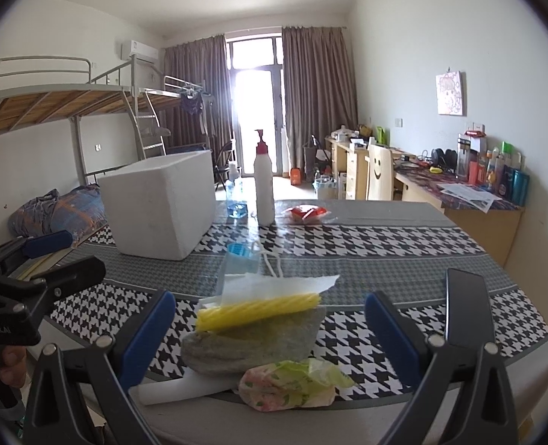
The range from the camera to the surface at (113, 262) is 0.35 meters.
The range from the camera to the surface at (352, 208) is 0.54 meters.
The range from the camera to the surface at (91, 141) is 2.01 meters.
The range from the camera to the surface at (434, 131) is 1.30 meters.
